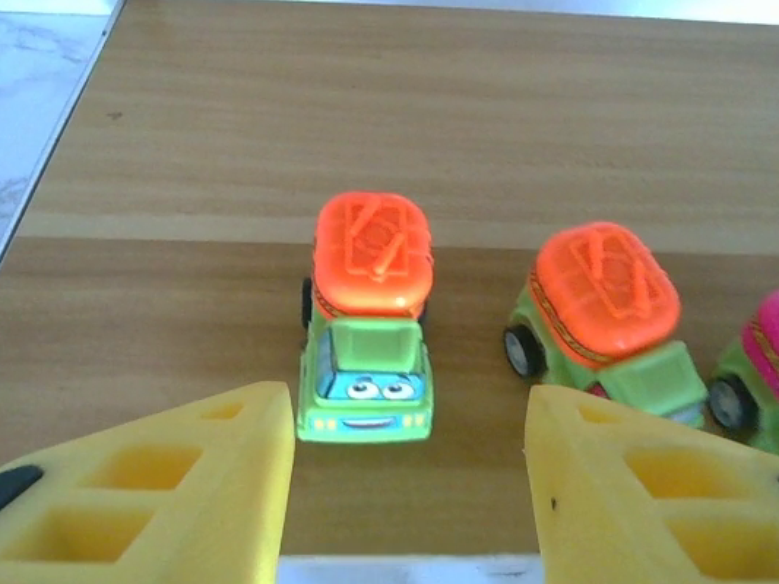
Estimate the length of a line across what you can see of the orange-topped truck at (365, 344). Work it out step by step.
Actual size ≈ 5.4 cm
Opposite edges: (365, 193), (365, 443)
Size in the image = 443 − 193 = 250 px
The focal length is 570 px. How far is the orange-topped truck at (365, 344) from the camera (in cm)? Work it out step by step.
Distance from the camera = focal length × actual size / size in the image = 570 × 5.4 / 250 = 12.3 cm
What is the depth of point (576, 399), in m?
0.084
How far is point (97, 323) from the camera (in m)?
0.144
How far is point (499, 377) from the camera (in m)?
0.142
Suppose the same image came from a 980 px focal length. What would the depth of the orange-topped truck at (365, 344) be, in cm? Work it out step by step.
Distance from the camera = focal length × actual size / size in the image = 980 × 5.4 / 250 = 21.2 cm
